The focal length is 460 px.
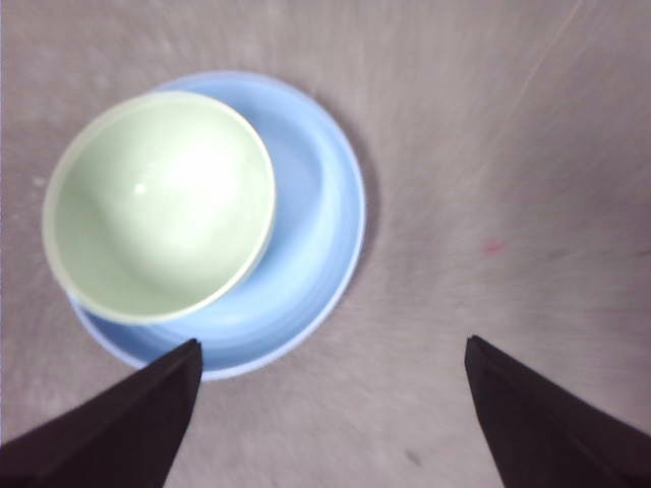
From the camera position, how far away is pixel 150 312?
0.26 m

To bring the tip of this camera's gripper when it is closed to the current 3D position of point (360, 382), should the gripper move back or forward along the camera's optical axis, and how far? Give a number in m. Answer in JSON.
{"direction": "forward", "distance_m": 0.159}

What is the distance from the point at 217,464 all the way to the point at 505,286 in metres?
0.21

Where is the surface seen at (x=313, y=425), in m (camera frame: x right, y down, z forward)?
(-0.012, 0.111, 0.280)

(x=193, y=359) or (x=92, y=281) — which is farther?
(x=92, y=281)

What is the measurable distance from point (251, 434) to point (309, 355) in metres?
0.06

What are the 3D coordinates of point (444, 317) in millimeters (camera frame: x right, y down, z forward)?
(69, 47, 287)

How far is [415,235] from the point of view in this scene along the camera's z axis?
0.998 feet

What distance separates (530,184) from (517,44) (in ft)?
0.36

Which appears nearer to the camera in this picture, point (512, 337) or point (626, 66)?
point (512, 337)

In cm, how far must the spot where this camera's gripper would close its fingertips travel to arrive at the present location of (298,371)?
17.5

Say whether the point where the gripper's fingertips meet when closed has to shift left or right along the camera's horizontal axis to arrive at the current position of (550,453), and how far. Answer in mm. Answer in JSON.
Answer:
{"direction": "right", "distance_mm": 38}

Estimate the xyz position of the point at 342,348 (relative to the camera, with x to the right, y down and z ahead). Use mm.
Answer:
(5, 67, 290)

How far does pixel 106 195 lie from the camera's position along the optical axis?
310mm

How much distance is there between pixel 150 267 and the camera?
31.5cm

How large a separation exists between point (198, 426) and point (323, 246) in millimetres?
138

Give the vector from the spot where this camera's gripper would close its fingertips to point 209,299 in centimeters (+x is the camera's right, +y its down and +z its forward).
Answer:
(-7.0, 0.2, 13.0)

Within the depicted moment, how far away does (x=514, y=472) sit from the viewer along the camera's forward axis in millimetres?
97

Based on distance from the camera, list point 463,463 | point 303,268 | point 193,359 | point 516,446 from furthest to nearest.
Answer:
point 303,268, point 463,463, point 193,359, point 516,446

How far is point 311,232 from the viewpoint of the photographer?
30.9 cm

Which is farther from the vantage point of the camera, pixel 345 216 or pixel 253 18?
pixel 253 18

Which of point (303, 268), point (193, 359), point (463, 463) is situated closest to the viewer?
point (193, 359)

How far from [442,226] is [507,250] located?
43 mm

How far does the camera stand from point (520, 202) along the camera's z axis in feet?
0.99

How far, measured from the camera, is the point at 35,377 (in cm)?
31.1

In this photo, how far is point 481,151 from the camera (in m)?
0.31

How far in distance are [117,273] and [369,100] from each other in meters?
0.21
